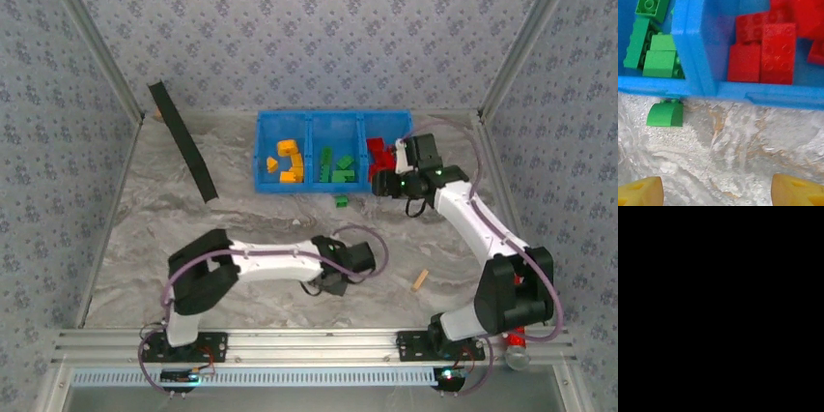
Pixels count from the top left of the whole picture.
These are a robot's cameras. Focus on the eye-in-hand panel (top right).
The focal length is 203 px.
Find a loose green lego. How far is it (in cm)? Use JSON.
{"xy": [665, 114], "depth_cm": 23.1}
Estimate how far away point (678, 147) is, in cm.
25.2
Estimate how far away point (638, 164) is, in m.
0.264
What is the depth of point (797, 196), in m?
0.071
